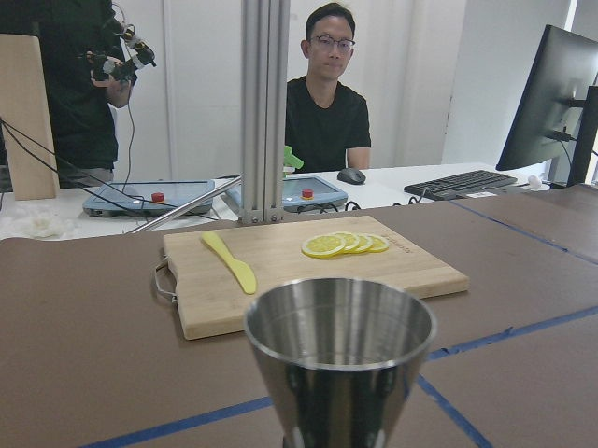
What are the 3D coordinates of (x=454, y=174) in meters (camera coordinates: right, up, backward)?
(0.558, 0.189, -1.563)

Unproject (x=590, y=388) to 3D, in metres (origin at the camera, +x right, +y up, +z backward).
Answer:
(0.246, -0.137, -0.364)

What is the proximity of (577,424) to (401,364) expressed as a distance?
0.322m

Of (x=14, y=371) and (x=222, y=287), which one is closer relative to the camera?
(x=14, y=371)

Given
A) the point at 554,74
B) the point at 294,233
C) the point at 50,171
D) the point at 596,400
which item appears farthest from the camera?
the point at 50,171

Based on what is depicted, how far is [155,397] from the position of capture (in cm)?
33.7

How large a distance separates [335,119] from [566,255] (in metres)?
1.156

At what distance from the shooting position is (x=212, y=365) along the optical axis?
37.5 centimetres

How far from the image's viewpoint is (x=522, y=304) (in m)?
0.495

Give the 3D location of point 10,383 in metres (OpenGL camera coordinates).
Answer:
(-0.230, -0.125, -0.344)

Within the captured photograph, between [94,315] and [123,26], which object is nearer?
[94,315]

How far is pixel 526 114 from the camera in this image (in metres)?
0.971

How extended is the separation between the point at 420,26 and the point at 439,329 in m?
2.404

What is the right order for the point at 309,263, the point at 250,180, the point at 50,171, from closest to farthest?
the point at 309,263
the point at 250,180
the point at 50,171

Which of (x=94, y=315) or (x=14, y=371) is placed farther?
(x=94, y=315)

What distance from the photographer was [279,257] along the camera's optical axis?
548mm

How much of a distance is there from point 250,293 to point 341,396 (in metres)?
0.368

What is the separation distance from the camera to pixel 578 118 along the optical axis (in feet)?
3.957

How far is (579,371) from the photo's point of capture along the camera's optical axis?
0.386m

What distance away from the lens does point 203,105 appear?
8.124 ft

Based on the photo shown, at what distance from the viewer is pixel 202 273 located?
1.630ft

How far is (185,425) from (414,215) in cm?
58.1

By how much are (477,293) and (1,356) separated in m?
0.493
